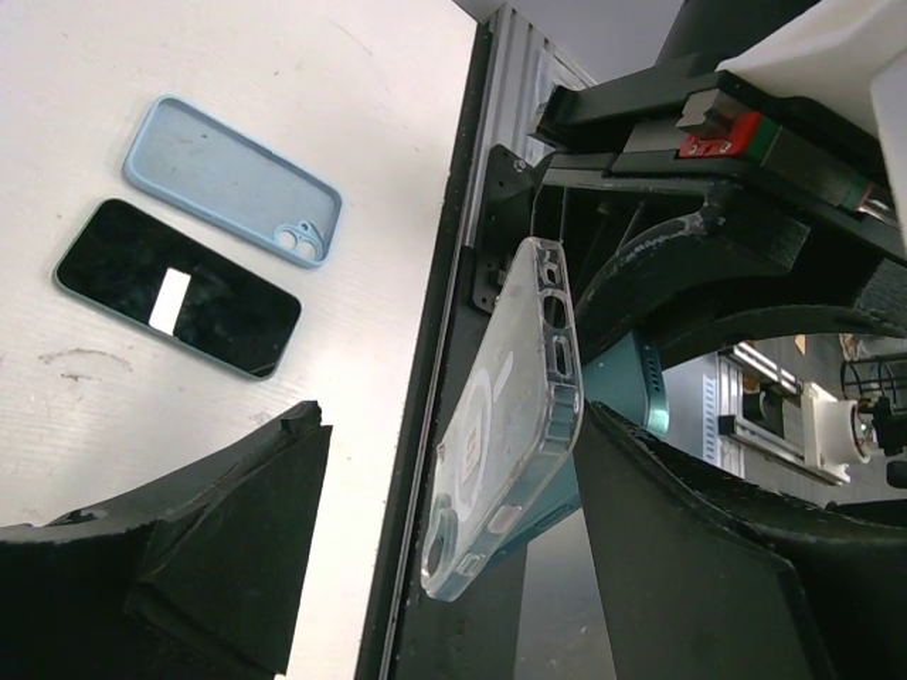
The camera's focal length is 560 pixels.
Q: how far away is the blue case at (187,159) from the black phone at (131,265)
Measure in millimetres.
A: 92
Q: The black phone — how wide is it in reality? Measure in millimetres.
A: 70
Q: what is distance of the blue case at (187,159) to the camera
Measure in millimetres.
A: 392
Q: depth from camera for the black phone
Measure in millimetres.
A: 353
